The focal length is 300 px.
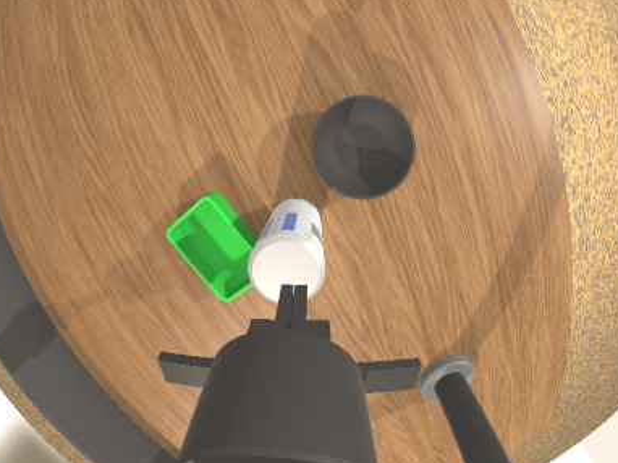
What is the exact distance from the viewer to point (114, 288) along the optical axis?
35.5 centimetres

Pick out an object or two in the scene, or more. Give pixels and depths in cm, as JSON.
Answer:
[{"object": "tray", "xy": [215, 245], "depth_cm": 33.0}, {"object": "bowl", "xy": [363, 146], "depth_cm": 29.5}, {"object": "can", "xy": [288, 251], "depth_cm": 19.1}]

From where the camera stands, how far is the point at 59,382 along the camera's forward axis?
34.9 cm

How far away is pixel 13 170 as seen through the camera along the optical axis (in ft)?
1.00

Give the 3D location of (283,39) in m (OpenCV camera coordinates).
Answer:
(-0.028, -0.201, 0.266)

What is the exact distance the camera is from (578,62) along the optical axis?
922 mm

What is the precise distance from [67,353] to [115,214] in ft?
1.11

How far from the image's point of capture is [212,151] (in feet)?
0.99

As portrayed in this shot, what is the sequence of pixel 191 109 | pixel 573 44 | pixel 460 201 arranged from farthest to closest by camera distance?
pixel 573 44 > pixel 460 201 > pixel 191 109

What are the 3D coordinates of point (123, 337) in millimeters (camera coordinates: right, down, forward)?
(-288, 166, 381)

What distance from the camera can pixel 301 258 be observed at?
19.2 cm

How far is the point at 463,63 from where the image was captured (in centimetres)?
26.7

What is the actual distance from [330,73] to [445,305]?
1.032 feet

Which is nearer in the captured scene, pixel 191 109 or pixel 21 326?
pixel 191 109

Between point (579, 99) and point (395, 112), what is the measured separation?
163.1cm

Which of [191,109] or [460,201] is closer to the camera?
[191,109]

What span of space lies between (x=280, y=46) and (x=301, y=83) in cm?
4.8

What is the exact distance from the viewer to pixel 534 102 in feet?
0.90
